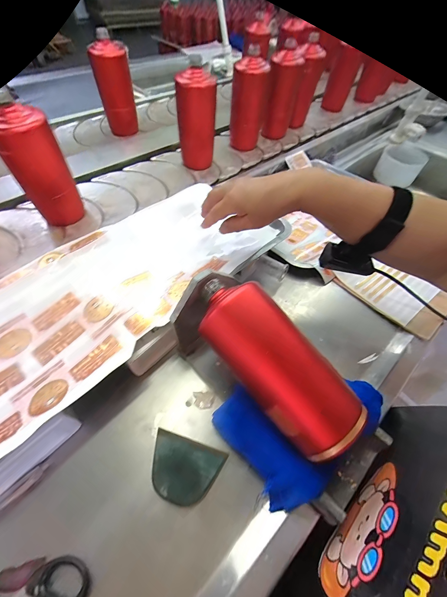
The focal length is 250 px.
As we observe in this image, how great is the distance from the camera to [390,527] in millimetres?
199

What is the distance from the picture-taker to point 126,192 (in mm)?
547

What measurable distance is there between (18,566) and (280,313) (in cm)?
34.3

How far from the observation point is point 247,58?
1.763 feet

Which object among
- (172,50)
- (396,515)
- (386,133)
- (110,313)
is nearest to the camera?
(396,515)

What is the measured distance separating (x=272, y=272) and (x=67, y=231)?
380 millimetres

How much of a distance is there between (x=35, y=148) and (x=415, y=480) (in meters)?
0.602

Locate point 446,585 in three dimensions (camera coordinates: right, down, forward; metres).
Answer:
(0.124, 0.160, 0.142)

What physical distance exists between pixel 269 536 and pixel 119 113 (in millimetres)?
854

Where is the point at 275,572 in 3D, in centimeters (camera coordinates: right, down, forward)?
(4.7, 25.0, 23.2)

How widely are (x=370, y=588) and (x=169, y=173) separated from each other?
683 millimetres

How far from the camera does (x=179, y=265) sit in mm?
391

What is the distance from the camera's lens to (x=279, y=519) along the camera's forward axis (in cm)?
25.6

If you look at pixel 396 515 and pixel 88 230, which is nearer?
pixel 396 515

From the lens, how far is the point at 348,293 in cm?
43.3

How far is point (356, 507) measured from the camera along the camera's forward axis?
10.11 inches

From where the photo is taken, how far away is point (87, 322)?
0.326 m

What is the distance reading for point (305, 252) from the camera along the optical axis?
0.489 m

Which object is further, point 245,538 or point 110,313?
point 110,313

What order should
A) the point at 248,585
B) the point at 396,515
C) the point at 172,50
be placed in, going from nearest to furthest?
1. the point at 396,515
2. the point at 248,585
3. the point at 172,50

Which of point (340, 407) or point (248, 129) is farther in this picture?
point (248, 129)

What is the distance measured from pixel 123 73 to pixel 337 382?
76.1 cm

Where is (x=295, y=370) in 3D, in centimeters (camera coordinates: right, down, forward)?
(6.8, 6.8, 24.0)
